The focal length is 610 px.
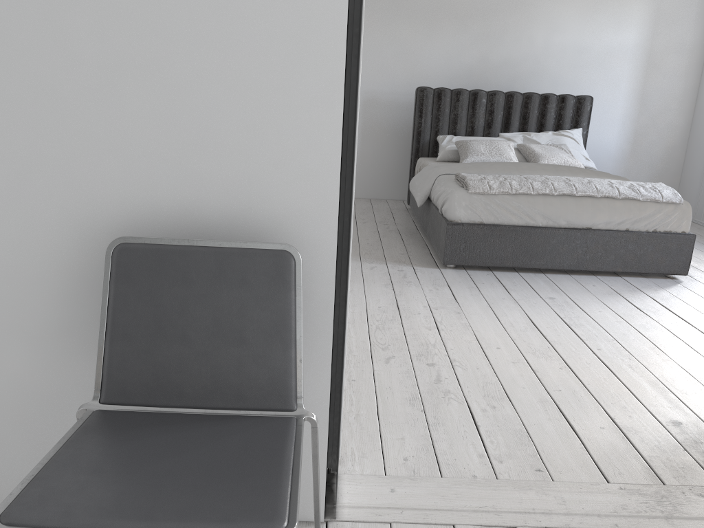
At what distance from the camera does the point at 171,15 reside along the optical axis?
129 centimetres

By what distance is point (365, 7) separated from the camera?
5928 millimetres

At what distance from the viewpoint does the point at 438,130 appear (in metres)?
5.76

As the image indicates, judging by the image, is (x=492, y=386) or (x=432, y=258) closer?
(x=492, y=386)

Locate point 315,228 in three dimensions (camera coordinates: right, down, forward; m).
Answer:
(-0.09, -0.08, 1.42)

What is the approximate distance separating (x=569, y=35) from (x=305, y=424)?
18.6 feet

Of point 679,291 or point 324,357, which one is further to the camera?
point 679,291

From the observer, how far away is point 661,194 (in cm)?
396

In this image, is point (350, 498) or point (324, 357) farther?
point (350, 498)

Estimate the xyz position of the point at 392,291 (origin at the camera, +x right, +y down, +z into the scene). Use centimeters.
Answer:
(24, 17, 353)

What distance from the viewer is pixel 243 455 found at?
1.15 metres

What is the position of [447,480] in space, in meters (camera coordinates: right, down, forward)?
(0.29, 0.66, 1.85)

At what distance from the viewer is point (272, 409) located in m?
1.32

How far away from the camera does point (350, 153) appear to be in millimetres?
1592

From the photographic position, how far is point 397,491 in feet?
5.83

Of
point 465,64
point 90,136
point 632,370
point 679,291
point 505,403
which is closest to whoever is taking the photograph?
point 90,136

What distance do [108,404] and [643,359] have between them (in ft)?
7.80

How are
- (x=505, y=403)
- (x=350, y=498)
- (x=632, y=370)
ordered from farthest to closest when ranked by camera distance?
(x=632, y=370) → (x=505, y=403) → (x=350, y=498)

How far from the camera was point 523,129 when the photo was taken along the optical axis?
19.0 feet

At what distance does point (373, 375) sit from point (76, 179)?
1499mm

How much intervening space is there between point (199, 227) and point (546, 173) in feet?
12.3

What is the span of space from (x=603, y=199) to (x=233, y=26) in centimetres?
325

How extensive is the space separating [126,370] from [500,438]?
131 cm
